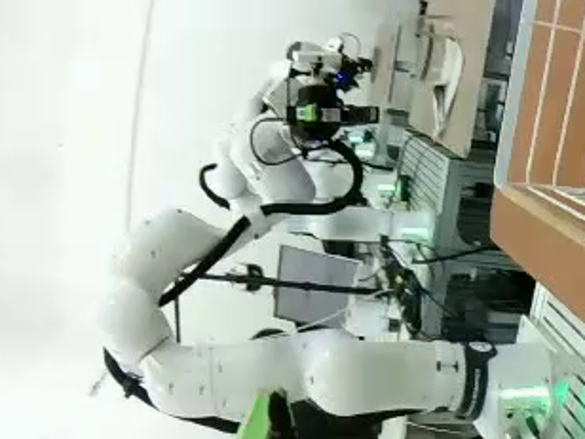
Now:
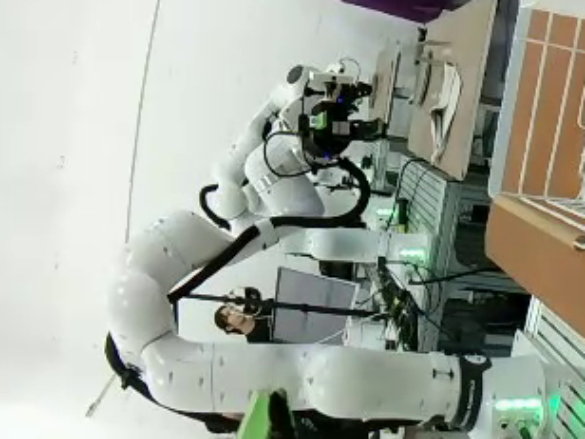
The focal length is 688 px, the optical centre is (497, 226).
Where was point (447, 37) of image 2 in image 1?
[448, 10]
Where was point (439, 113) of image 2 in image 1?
[441, 88]
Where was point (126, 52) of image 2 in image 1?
[123, 29]
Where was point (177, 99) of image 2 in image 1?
[176, 76]
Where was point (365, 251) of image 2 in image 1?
[367, 229]
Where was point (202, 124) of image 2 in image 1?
[201, 100]
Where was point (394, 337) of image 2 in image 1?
[397, 315]
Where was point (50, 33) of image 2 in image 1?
[46, 12]
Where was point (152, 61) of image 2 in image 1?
[150, 38]
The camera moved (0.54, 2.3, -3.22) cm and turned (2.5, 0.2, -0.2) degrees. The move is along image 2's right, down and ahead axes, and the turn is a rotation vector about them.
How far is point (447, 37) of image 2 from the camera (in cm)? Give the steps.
Same point in image 1: (448, 10)
Lens distortion: too large to triangulate
Estimated depth ≈ 275.6 cm
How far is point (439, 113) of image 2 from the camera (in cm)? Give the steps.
Same point in image 1: (441, 88)
Lens distortion: small
Without the rotation = (441, 88) rotated by (-2.5, -0.2, 0.2) degrees = (439, 119)
Disparity in y = 119 − 113 = 6 px, too small to triangulate
Estimated depth ≈ 270.7 cm
